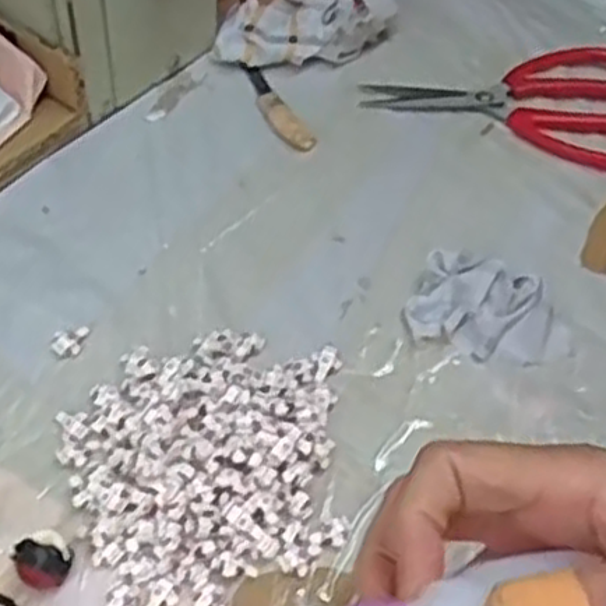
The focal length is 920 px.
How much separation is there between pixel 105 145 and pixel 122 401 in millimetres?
171

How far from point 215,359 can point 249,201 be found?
103 millimetres

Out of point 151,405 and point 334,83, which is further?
point 334,83

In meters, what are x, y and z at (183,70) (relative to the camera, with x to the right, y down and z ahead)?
(-0.069, -0.135, 0.528)

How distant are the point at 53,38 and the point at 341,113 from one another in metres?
0.156

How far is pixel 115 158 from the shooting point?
1.559ft

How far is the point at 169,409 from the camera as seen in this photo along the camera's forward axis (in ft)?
1.141

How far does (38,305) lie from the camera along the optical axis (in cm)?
40.3

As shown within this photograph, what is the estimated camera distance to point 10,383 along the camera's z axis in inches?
14.98

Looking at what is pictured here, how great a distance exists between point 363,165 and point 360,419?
0.157 m

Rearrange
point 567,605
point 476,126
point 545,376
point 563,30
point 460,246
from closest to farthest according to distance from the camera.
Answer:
point 567,605 → point 545,376 → point 460,246 → point 476,126 → point 563,30

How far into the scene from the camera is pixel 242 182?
18.25 inches

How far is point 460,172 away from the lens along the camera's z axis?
1.573ft

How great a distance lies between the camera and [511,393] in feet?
1.284

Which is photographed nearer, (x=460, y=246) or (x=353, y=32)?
(x=460, y=246)

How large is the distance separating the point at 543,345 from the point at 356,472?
104 mm

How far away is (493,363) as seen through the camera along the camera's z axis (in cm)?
39.7

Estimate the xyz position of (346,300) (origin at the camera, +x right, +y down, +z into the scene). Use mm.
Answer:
(20, -1, 420)

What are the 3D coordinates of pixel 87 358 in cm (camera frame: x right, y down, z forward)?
(-9.2, 2.4, 39.0)

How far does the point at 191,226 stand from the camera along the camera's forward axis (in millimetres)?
443

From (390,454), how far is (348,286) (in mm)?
88

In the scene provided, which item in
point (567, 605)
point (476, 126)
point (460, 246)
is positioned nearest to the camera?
point (567, 605)
